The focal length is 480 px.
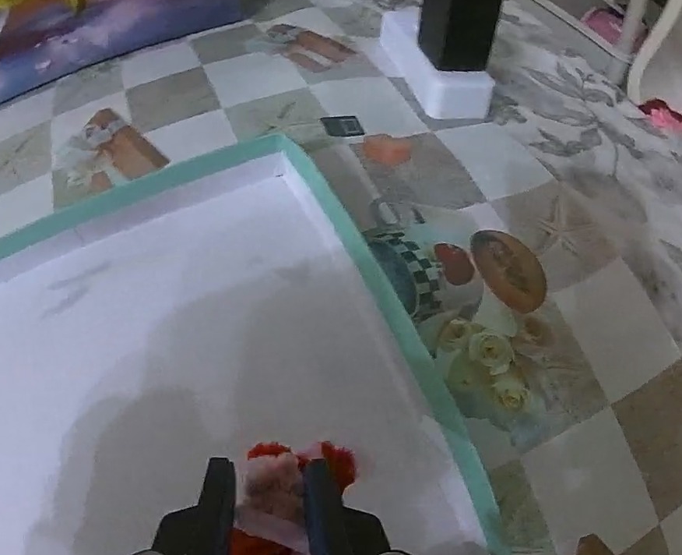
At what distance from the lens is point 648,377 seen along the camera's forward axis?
0.216 metres

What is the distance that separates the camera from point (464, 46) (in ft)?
0.947

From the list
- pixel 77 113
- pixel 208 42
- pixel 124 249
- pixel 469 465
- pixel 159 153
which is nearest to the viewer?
pixel 469 465

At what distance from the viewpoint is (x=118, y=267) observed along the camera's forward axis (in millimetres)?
235

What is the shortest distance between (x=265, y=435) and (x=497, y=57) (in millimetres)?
371

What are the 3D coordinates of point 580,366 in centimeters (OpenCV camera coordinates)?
(12.5, 4.1, 22.1)

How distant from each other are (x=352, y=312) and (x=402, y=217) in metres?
0.070

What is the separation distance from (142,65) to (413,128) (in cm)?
23.0

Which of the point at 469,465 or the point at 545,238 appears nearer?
the point at 469,465

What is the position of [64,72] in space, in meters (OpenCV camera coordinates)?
(-0.241, -0.199, 0.357)

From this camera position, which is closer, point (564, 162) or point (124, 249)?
point (124, 249)

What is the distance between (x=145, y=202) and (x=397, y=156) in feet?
0.504

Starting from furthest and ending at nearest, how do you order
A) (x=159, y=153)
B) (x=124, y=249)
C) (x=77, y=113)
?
(x=77, y=113)
(x=159, y=153)
(x=124, y=249)

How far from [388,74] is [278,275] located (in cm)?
20.5

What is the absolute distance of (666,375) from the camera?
0.709 ft

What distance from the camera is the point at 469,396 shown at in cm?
20.9

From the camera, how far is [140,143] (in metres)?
0.293

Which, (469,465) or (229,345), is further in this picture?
(229,345)

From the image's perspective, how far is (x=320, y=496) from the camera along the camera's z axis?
100mm

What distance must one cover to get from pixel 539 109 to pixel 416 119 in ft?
0.367

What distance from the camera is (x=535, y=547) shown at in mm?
173

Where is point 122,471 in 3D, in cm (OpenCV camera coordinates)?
(-9.3, 8.3, 17.8)

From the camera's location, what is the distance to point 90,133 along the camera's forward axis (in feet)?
0.988
